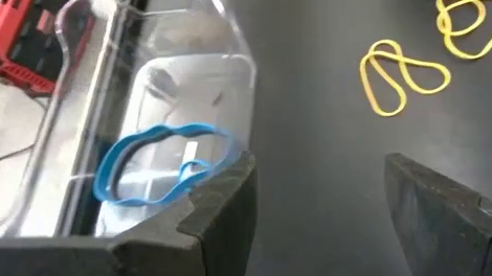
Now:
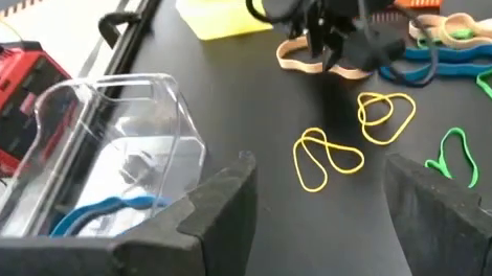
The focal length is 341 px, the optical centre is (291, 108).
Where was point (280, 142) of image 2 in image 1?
[344, 56]
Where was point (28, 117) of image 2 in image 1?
[47, 36]
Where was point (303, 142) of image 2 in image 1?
[372, 58]
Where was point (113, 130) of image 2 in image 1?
[146, 48]
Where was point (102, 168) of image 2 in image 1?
[141, 92]
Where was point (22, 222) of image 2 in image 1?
[68, 152]
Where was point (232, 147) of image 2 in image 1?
[287, 65]
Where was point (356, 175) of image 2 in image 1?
[440, 96]
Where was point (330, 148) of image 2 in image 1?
[406, 65]
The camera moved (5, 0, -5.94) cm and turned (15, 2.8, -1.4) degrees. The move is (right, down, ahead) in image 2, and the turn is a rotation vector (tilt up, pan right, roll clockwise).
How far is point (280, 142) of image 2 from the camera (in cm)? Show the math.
In image 1: (344, 56)
Lens distortion: small
Corrected for the turn = (344, 56) rotated by (-15, -2.8, 1.4) degrees = (327, 147)
Parallax in x = 327 - 280 = 47 px
Pixels from centre = 327 - 291 = 36 px
Depth = (focal length * move right - pixels from centre * move ahead) / parallax = (341 * 5 - 36 * (-5.94)) / 47 = (1705 - (-213.84)) / 47 = 1918.84 / 47 = 40.8 cm
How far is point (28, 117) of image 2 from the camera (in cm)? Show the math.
In image 1: (47, 36)
Lens distortion: small
Corrected for the turn = (47, 36) rotated by (-15, -2.8, 1.4) degrees = (28, 119)
Parallax in y = 119 - 117 = 2 px, too small to triangulate
Estimated depth ~ 147.1 cm
